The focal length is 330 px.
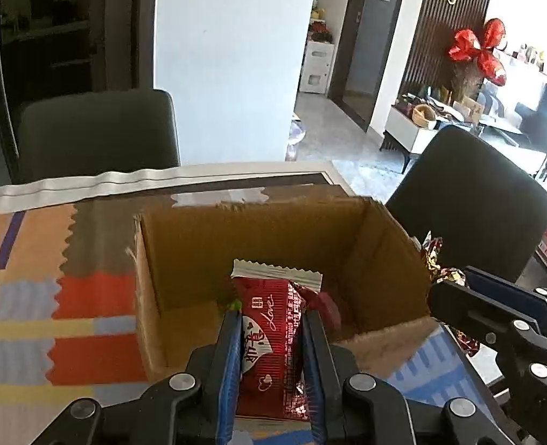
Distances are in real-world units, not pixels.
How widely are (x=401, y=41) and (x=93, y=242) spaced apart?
254.6 cm

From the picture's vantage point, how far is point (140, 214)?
261 mm

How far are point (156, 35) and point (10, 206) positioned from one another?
0.88m

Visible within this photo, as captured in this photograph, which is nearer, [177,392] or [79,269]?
[177,392]

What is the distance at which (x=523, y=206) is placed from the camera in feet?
1.86

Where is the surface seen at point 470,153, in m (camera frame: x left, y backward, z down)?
(-0.468, -0.678, -0.169)

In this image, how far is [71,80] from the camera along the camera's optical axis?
2551 mm

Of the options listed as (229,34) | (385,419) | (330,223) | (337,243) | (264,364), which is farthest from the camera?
(229,34)

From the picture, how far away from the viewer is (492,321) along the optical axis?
10.6cm

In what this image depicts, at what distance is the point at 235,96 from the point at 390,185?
1330mm

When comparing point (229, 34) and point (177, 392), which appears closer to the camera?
point (177, 392)

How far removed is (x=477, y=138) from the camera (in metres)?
0.67

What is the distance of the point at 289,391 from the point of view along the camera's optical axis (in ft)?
0.34

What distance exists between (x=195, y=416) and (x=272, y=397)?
3.9 cm

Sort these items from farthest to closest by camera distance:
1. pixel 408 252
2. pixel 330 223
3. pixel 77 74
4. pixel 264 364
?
pixel 77 74, pixel 330 223, pixel 408 252, pixel 264 364

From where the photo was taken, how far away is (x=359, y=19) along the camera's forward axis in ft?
9.58

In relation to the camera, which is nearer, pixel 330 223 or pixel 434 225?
pixel 330 223

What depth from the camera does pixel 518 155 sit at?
93.96 inches

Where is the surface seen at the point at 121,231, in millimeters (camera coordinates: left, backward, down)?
(225, -455, 11)

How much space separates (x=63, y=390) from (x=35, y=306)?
0.13 metres

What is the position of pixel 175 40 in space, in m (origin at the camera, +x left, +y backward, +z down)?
(0.364, -1.073, -0.688)

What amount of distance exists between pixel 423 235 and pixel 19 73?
140.92 inches

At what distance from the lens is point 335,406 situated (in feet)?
0.24
